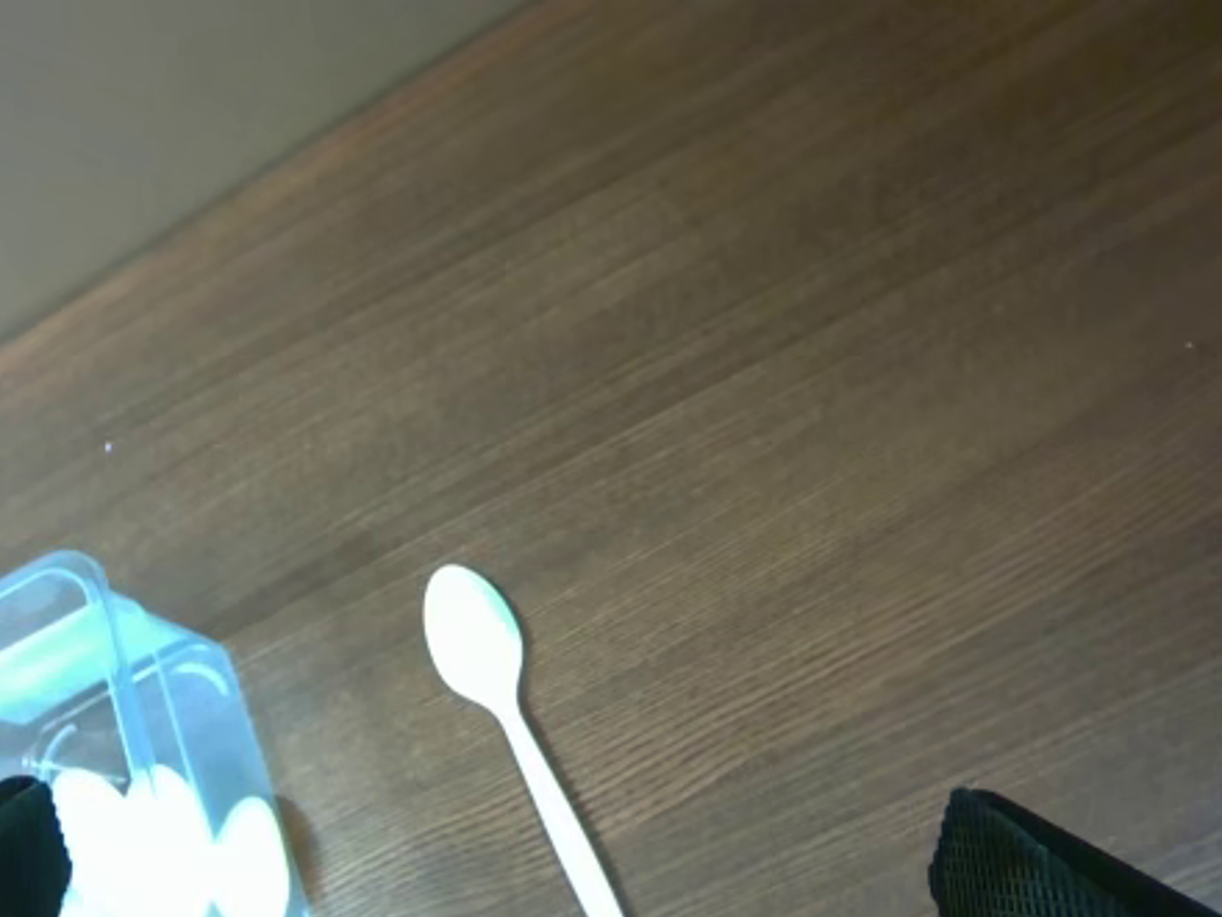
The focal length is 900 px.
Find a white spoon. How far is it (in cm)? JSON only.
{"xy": [248, 846], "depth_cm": 35.8}
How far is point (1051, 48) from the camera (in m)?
0.39
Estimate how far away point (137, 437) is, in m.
0.46
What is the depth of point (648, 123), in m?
0.44
